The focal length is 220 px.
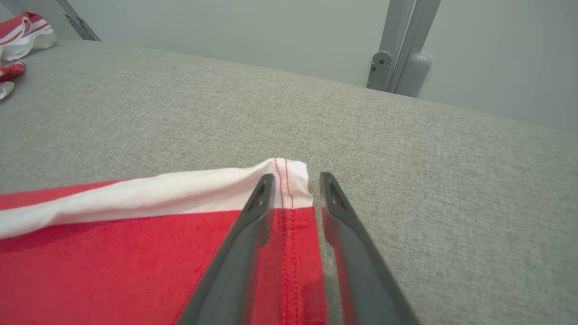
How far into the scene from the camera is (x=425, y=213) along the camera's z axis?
12.4 centimetres

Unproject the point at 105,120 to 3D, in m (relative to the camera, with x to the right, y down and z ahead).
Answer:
(-0.160, -0.035, 0.191)

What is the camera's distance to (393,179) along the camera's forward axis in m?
0.14

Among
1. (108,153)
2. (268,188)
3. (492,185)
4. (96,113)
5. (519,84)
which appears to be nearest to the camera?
(268,188)

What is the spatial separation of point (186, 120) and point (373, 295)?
18.0cm

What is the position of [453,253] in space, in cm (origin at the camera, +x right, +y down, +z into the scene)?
(8.4, 4.7, 11.1)

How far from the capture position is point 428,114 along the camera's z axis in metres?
0.18

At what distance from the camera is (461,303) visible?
3.88 inches

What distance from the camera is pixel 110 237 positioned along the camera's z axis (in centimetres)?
11.6

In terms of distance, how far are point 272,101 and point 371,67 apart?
34.6 cm

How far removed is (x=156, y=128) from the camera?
0.588 feet

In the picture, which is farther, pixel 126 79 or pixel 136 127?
pixel 126 79

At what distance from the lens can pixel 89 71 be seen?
247 millimetres

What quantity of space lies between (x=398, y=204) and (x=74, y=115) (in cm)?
28.1

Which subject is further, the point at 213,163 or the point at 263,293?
the point at 213,163

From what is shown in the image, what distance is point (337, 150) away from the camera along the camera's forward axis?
15.5 cm

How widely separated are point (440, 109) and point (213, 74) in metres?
0.21

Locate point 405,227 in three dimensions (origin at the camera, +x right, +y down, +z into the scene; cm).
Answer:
(6.4, 3.6, 12.0)

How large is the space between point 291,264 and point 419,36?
1.442 feet

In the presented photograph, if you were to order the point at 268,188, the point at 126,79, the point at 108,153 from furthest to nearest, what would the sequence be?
1. the point at 126,79
2. the point at 108,153
3. the point at 268,188

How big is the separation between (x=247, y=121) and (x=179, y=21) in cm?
56.1

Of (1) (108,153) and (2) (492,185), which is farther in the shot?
(1) (108,153)

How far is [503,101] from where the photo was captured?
396 mm
